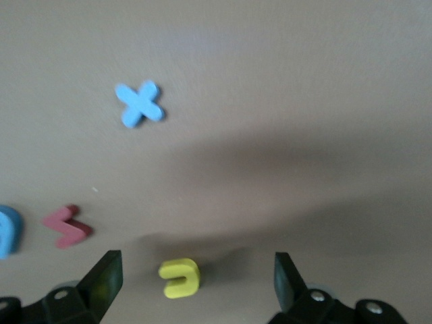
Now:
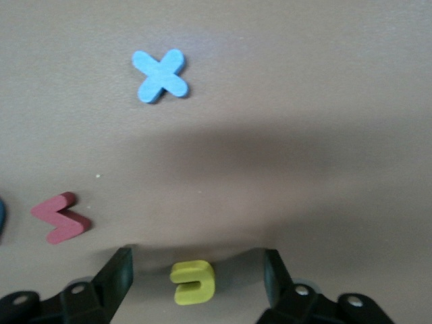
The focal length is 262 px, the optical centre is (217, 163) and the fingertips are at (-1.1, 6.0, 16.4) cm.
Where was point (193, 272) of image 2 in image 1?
[179, 268]
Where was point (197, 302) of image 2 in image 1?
[184, 295]
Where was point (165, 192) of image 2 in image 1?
[153, 200]
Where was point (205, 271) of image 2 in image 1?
[190, 267]
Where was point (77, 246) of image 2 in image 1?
[81, 250]
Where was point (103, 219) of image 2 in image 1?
[102, 226]
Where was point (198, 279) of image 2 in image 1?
[184, 275]
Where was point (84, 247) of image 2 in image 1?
[87, 250]
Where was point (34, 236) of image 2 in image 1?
[45, 243]
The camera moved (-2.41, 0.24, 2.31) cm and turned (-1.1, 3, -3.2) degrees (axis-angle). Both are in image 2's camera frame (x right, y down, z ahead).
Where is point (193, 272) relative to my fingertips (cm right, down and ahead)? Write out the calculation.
Match in image 1: (179, 268)
Lens distortion: small
Corrected for the turn = (179, 268) rotated by (1.1, -3, 3.2) degrees = (160, 261)
Shift in x = 160 − 193 = -33 px
Pixels from centre = 160 − 217 = -57 px
Depth = (focal length × move right − pixels from centre × move ahead) ÷ shift = (262 × (-2.41) − (-57) × 2.31) ÷ (-33) = (-631.42 − (-131.67)) ÷ (-33) = -499.75 ÷ (-33) = 15.1 cm
Right of the camera = (x − centre x) × depth ÷ focal length = (193 − 217) × 15.1 ÷ 262 = -1.4 cm
Down from the camera = (y − centre y) × depth ÷ focal length = (272 − 163) × 15.1 ÷ 262 = 6.3 cm
From the fingertips = (right, down, depth) − fingertips = (-1.4, 6.3, 15.1) − (-1.1, 6.0, 16.4) = (-0.3, 0.3, -1.3) cm
Would closing now pinch that exact spot? yes
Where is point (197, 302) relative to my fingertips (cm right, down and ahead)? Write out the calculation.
Match in image 1: (184, 295)
Lens distortion: small
Corrected for the turn = (184, 295) rotated by (1.1, -3, 3.2) degrees = (163, 287)
Shift in x = 163 − 197 = -34 px
Pixels from centre = 163 − 217 = -54 px
Depth = (focal length × move right − pixels from centre × move ahead) ÷ shift = (262 × (-2.41) − (-54) × 2.31) ÷ (-34) = (-631.42 − (-124.74)) ÷ (-34) = -506.68 ÷ (-34) = 14.9 cm
Right of the camera = (x − centre x) × depth ÷ focal length = (197 − 217) × 14.9 ÷ 262 = -1.1 cm
Down from the camera = (y − centre y) × depth ÷ focal length = (302 − 163) × 14.9 ÷ 262 = 7.9 cm
From the fingertips = (right, down, depth) − fingertips = (-1.1, 7.9, 14.9) − (-1.1, 6.0, 16.4) = (0.0, 1.9, -1.5) cm
Would closing now pinch that exact spot? no
